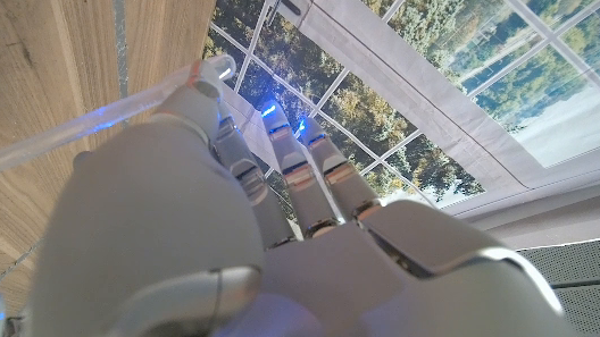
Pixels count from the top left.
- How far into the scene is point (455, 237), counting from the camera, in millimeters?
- 66 mm.
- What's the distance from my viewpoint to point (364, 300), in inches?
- 2.2 in.
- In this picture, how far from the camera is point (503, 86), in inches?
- 18.3 in.
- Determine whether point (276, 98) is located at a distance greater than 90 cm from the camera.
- Nope.
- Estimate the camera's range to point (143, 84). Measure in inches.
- 18.1 in.
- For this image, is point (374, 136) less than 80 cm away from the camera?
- Yep.
